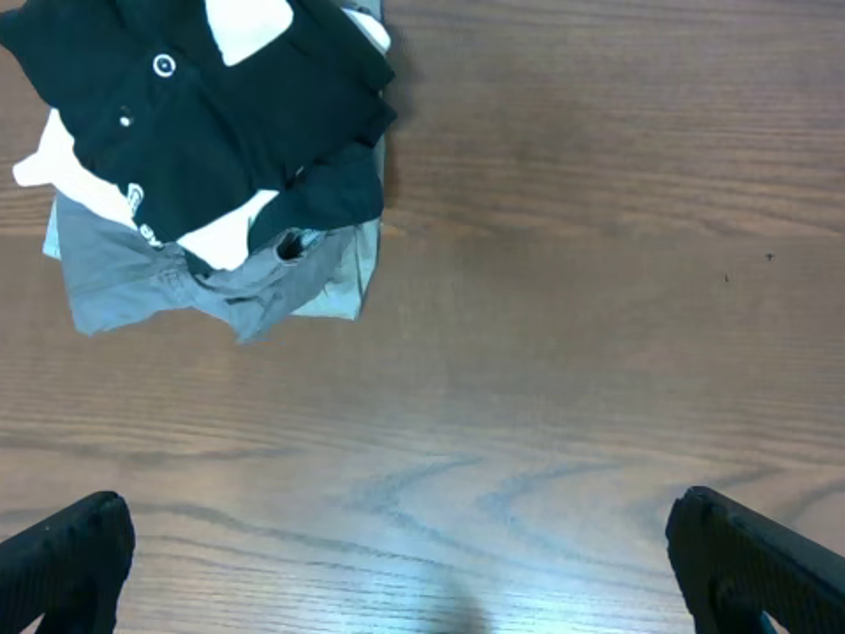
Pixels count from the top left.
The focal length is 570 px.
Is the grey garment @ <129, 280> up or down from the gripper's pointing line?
down
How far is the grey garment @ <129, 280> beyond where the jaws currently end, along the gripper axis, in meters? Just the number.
0.331
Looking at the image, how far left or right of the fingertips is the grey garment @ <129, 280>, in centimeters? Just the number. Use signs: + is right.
-20.7
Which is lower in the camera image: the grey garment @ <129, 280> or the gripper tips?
the gripper tips
